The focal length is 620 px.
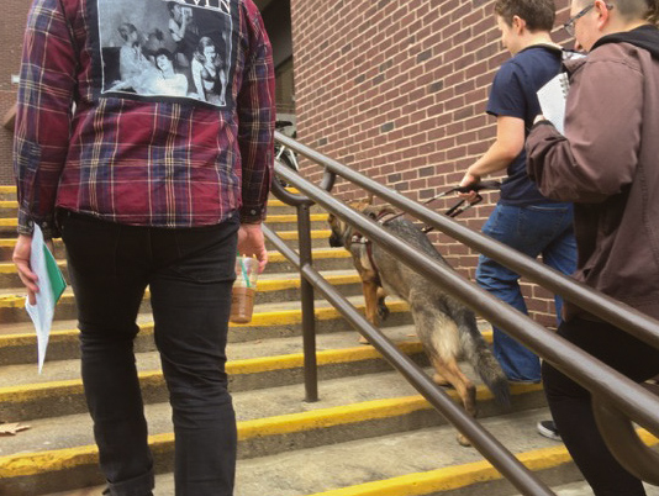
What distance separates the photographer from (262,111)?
1.84m

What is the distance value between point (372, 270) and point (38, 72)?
2383mm

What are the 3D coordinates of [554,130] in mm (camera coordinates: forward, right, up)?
(1524, 561, 293)

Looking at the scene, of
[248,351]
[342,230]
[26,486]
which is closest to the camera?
[26,486]

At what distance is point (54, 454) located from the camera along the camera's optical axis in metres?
2.27

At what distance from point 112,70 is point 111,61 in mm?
23

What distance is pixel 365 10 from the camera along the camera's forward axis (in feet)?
18.7

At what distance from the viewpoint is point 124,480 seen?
6.10ft

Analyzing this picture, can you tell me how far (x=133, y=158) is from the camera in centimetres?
155

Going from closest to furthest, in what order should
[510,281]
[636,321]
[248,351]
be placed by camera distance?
[636,321] < [510,281] < [248,351]

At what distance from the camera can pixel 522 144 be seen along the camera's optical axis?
8.16ft

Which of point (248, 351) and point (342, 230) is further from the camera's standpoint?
point (342, 230)

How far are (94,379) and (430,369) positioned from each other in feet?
6.98

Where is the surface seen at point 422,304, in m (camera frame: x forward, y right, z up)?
(3.17, 0.48, -0.29)

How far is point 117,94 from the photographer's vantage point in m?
1.53

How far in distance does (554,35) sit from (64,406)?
10.6 ft

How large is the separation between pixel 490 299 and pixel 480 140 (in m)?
2.81

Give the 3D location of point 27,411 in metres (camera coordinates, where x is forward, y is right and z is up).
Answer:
(2.68, -1.29, -0.70)

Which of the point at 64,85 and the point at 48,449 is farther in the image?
the point at 48,449

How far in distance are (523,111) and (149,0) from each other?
60.9 inches

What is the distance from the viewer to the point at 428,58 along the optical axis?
476 centimetres

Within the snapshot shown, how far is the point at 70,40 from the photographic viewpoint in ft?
5.04

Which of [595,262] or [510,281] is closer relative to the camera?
[595,262]
